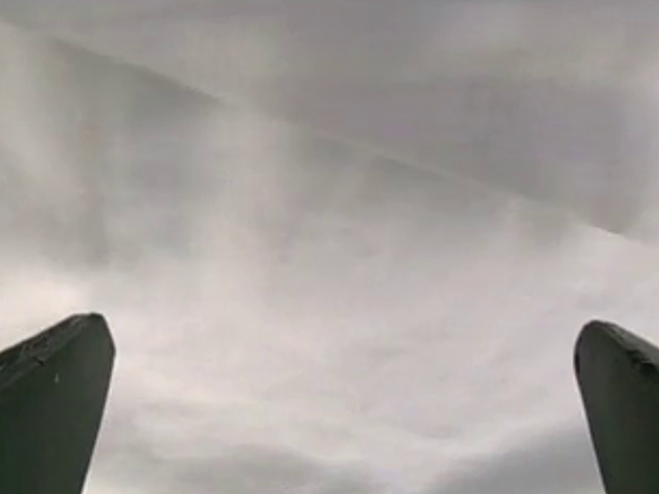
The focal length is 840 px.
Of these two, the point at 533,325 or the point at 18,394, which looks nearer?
the point at 18,394

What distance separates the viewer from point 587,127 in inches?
6.01

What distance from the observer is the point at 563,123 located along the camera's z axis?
152 mm

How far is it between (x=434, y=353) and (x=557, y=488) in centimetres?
6.1

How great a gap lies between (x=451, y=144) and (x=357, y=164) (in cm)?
1.8

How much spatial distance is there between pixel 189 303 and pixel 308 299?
0.025 metres

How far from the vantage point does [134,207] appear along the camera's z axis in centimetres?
16.2

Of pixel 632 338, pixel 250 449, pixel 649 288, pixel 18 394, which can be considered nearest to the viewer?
pixel 18 394

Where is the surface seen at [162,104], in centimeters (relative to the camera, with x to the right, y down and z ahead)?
(-3.0, -2.5, 14.9)

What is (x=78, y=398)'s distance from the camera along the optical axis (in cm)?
13.5

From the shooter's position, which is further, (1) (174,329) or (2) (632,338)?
(1) (174,329)

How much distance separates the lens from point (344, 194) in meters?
0.161

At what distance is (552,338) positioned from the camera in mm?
184

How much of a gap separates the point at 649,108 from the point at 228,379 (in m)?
0.106

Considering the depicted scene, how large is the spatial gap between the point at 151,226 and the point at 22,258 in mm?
28

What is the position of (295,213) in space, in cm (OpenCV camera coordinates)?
(-0.7, -0.6, 16.4)

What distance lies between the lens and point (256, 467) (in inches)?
8.26

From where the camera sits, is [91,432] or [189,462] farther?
[189,462]

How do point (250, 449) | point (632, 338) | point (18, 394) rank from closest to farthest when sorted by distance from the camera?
point (18, 394) → point (632, 338) → point (250, 449)

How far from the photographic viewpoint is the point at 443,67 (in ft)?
0.476

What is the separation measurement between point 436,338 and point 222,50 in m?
0.080

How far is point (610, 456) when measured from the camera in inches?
5.29

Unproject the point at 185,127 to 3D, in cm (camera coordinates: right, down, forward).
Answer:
(-2.6, -2.2, 15.2)
